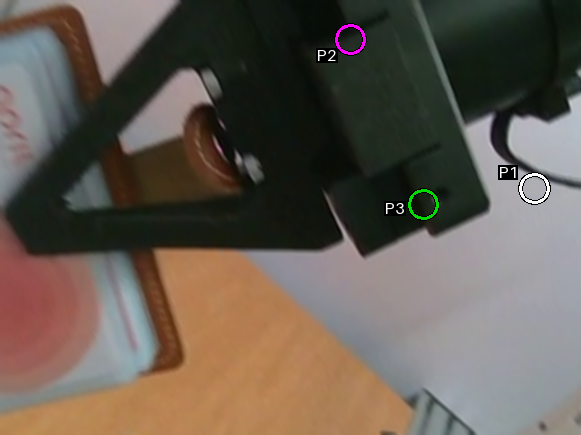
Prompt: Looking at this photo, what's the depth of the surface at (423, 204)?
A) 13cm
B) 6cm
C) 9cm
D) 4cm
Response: A

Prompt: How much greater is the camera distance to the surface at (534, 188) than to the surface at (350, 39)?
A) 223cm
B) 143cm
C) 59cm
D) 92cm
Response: C

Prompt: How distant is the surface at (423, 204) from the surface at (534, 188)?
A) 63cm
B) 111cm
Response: A

